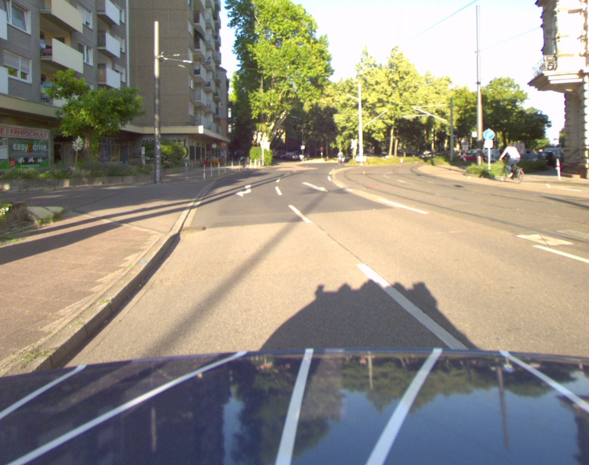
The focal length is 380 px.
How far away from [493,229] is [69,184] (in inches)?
629

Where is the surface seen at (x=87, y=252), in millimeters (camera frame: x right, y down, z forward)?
(-3453, 273, 6705)

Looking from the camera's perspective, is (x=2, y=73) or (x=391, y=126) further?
(x=391, y=126)

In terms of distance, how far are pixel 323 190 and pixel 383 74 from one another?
44224 mm

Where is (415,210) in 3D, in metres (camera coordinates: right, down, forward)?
(3.40, -0.64, 10.51)

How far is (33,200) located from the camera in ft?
43.3

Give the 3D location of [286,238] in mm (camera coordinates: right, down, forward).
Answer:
(-131, 78, 7800)

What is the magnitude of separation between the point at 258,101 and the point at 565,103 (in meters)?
37.8

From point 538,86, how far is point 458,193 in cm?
944

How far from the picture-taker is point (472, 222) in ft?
28.6

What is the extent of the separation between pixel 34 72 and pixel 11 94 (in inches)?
96.1

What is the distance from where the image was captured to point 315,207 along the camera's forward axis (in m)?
11.8

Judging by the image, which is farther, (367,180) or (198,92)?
(198,92)

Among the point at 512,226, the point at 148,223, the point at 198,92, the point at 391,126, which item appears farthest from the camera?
the point at 391,126

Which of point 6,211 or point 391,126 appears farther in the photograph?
point 391,126

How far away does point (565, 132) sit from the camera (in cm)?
1858

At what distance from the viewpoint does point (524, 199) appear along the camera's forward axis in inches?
485

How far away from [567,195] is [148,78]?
115ft

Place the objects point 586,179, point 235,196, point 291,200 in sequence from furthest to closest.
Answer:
point 586,179, point 235,196, point 291,200

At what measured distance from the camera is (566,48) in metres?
15.7

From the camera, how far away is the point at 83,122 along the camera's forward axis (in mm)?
18482

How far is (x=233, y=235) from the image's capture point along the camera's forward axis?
836cm

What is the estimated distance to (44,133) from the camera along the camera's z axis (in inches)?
884
